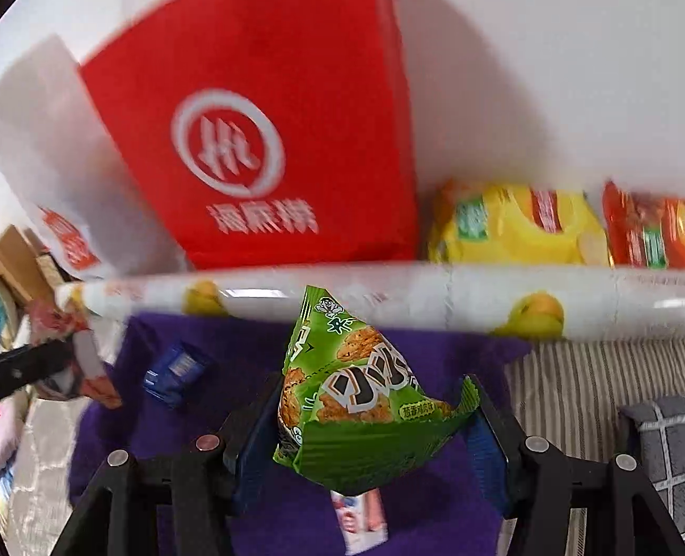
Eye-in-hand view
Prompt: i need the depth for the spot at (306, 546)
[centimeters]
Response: Close to 15.4cm.

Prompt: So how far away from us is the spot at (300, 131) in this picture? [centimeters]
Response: I'd say 17.7cm.

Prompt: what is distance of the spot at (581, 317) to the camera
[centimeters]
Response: 17.0cm.

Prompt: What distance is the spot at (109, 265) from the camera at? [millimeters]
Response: Roughly 288mm.

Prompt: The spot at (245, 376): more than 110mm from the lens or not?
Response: yes

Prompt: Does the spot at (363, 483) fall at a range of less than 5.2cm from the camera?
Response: no

